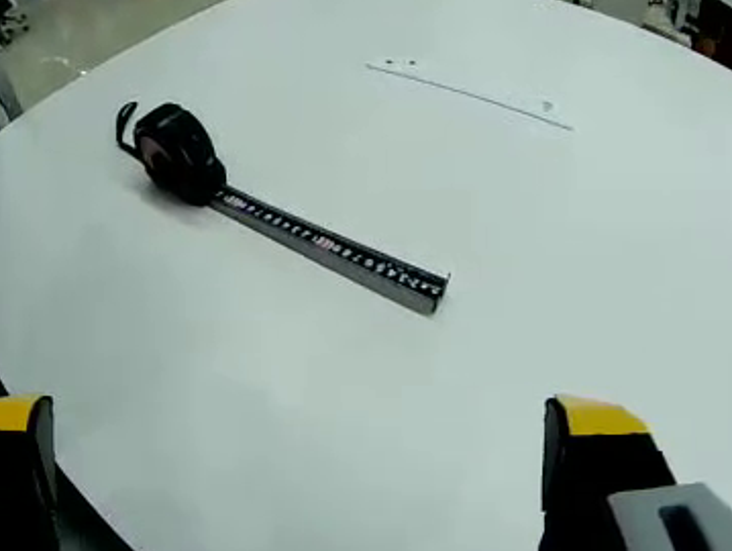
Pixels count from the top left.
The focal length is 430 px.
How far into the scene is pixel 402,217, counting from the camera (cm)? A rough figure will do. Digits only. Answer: 38
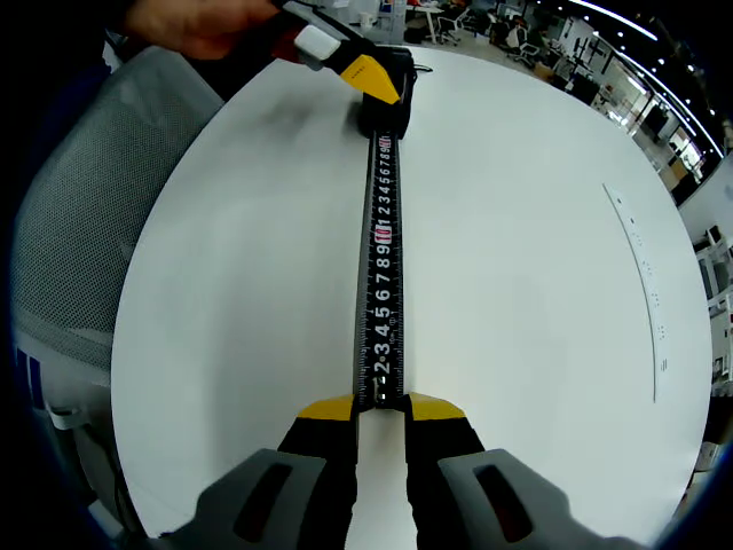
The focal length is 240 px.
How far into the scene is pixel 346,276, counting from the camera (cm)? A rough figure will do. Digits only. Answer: 15
